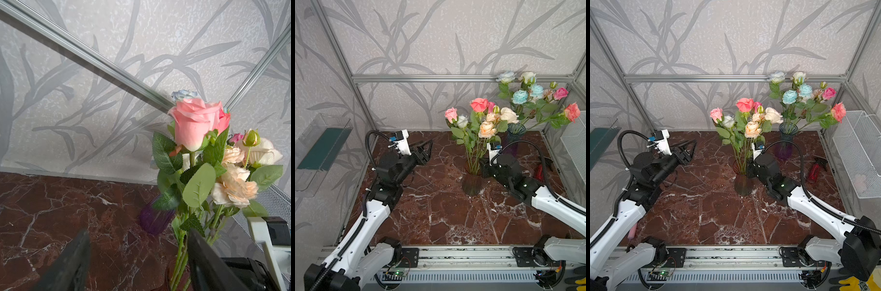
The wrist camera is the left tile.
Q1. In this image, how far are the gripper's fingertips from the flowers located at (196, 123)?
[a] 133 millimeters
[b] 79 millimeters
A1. [a]

